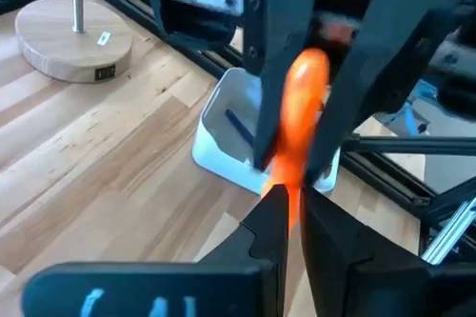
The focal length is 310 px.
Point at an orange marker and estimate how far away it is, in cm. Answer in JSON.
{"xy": [307, 80], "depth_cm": 9.9}
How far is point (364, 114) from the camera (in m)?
0.132
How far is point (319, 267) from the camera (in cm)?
8.1
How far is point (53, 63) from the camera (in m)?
0.387
